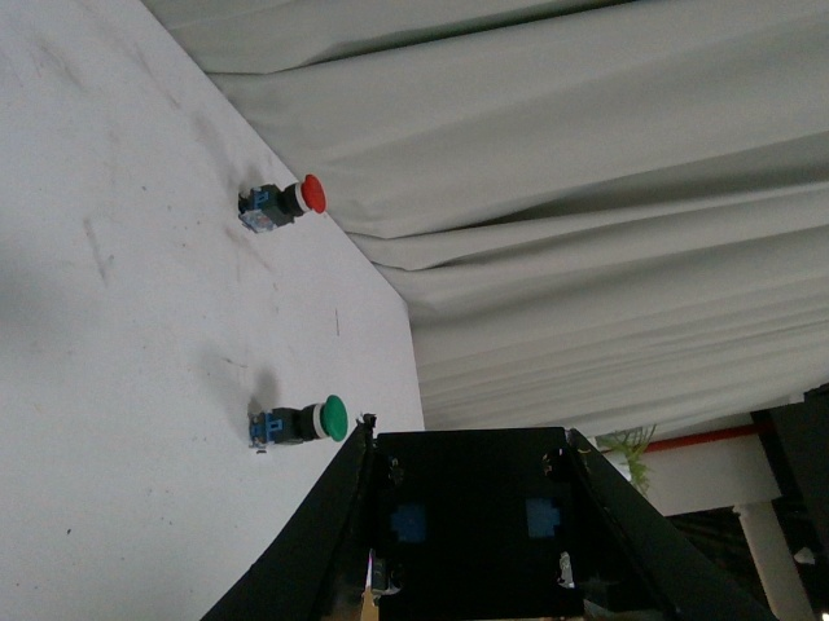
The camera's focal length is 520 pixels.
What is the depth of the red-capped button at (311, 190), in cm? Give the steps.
Actual size ≈ 3.4 cm
Opposite edges: (307, 176), (319, 212)
Size in pixels = √((319 − 307)² + (212 − 176)²) = 38 px
Depth = focal length × actual size ÷ size in pixels = 520 × 3.4 ÷ 38 = 46.5 cm
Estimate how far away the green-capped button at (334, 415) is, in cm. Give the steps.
Actual size ≈ 3.6 cm
Opposite edges: (334, 396), (334, 440)
Size in pixels = 440 − 396 = 44 px
Depth = focal length × actual size ÷ size in pixels = 520 × 3.6 ÷ 44 = 42.5 cm
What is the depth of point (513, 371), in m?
1.30
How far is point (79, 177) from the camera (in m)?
0.31
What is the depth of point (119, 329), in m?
0.31
